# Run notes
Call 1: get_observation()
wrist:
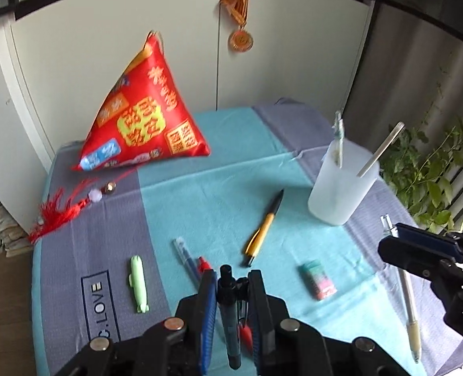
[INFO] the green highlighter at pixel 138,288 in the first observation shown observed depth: 0.24 m.
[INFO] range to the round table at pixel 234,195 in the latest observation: 0.35 m.
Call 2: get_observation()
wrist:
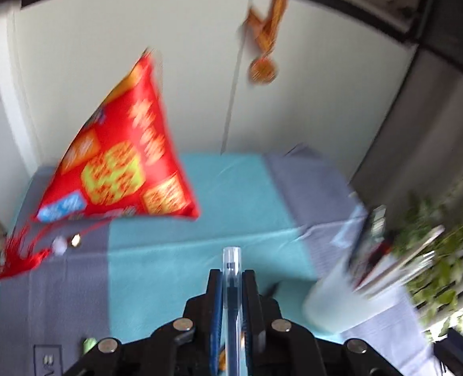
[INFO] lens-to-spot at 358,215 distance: 0.39 m.
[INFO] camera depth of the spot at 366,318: 0.20 m.
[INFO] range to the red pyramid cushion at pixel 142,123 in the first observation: 0.31 m.
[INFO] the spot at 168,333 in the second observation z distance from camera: 0.07 m.
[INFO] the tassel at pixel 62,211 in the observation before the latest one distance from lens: 0.30 m.
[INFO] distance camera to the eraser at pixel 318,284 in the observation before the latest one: 0.25 m.
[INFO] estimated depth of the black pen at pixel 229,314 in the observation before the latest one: 0.11 m.
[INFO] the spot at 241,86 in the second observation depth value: 0.56 m.
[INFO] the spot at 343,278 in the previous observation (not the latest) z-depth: 0.26 m.
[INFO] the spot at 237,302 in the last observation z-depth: 0.11 m.
